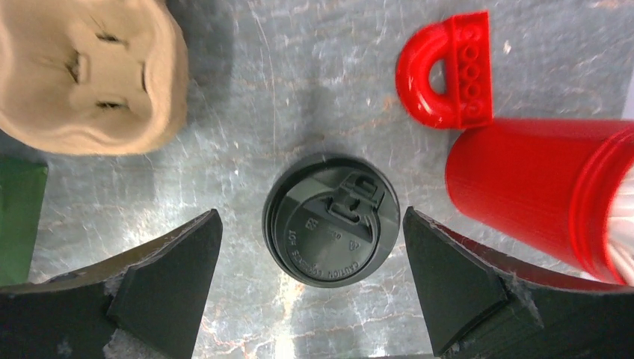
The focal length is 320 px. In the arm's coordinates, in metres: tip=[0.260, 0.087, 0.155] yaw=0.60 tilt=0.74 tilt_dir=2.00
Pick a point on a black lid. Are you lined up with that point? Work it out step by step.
Black lid: at (331, 216)
Going straight down, the gripper lands at: (301, 197)
Offset right in the image ≈ 0.019 m
Offset up in the image ≈ -0.013 m
Image right, in the arm's axes = (cos(yaw), sin(yaw)) = (cos(0.60), sin(0.60)) = (0.825, 0.565)
Image up, in the arm's axes = (-sin(yaw), cos(yaw)) = (-0.565, 0.825)
Move = offset right × image right + offset up × image up = 0.019 × (0.825, 0.565) + (-0.013) × (-0.565, 0.825) = (0.023, 0.000) m
New position = tip + move = (0.260, 0.087) + (0.023, 0.000) = (0.283, 0.087) m
Distance to move = √(0.023² + 0.000²) = 0.023 m
Lined up (within 0.02 m)? 0.023 ≥ 0.02, so no
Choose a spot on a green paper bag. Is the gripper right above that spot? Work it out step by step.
Green paper bag: at (22, 175)
Going straight down, the gripper lands at: (301, 197)
Offset right in the image ≈ -0.202 m
Offset up in the image ≈ 0.005 m
Image right, in the arm's axes = (cos(yaw), sin(yaw)) = (cos(0.60), sin(0.60)) = (0.825, 0.565)
Image up, in the arm's axes = (-sin(yaw), cos(yaw)) = (-0.565, 0.825)
Move = offset right × image right + offset up × image up = -0.202 × (0.825, 0.565) + 0.005 × (-0.565, 0.825) = (-0.169, -0.110) m
New position = tip + move = (0.260, 0.087) + (-0.169, -0.110) = (0.091, -0.023) m
Distance to move = √((-0.169)² + (-0.110)²) = 0.202 m
Lined up (within 0.02 m)? 0.202 ≥ 0.02, so no
